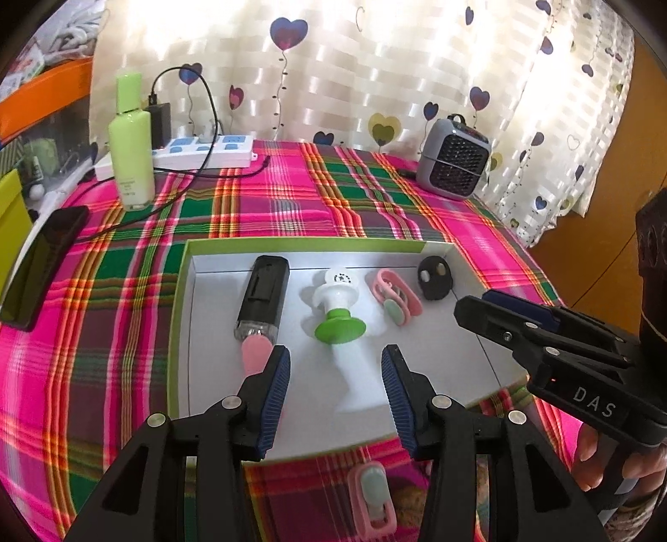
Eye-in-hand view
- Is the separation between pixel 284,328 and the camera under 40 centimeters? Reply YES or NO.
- YES
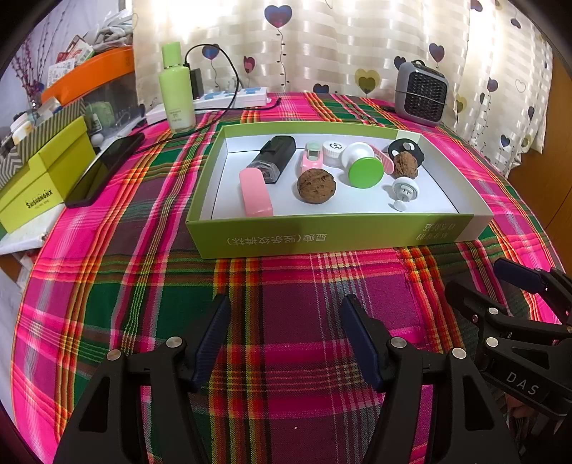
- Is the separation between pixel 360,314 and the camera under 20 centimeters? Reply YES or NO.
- YES
